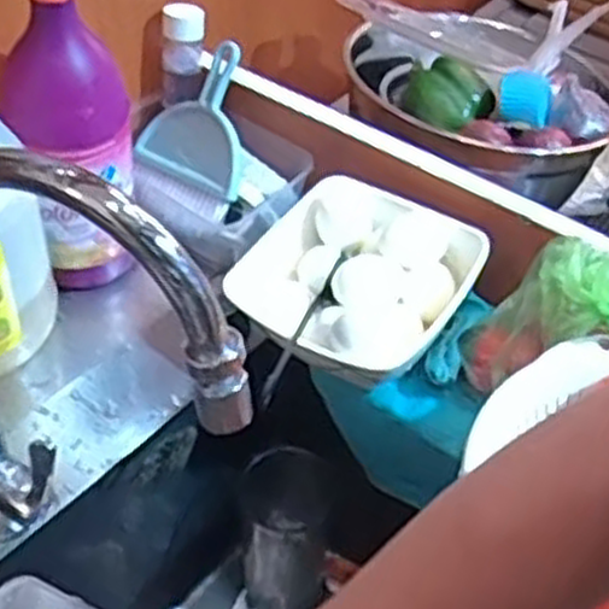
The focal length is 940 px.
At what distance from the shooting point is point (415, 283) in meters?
0.668

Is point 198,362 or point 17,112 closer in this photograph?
point 198,362

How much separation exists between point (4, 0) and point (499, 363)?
0.425 meters

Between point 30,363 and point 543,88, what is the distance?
1.555ft

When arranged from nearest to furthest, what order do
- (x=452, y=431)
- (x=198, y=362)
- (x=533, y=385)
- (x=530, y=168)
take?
(x=198, y=362) → (x=533, y=385) → (x=452, y=431) → (x=530, y=168)

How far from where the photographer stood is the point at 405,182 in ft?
2.340

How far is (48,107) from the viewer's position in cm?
62.2

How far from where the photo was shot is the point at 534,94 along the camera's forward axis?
79.0cm

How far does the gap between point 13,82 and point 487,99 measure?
39.6 centimetres

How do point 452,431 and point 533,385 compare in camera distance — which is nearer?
point 533,385

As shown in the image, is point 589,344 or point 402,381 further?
point 402,381

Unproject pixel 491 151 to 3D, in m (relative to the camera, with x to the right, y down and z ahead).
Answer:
(0.148, -0.121, 0.727)

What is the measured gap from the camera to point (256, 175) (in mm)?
751

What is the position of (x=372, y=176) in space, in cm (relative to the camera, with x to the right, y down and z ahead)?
(5.3, -10.0, 72.3)

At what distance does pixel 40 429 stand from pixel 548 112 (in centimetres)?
48.8

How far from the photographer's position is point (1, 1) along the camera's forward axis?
64.6 centimetres

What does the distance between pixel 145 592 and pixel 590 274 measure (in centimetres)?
43.0

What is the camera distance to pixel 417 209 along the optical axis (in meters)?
0.689

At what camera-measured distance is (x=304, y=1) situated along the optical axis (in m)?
0.905

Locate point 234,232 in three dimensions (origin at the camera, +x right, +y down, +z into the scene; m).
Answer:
(-0.056, -0.059, 0.754)

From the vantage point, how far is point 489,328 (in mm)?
644

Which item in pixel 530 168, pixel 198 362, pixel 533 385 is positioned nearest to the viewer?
pixel 198 362

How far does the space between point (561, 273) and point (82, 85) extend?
0.338m
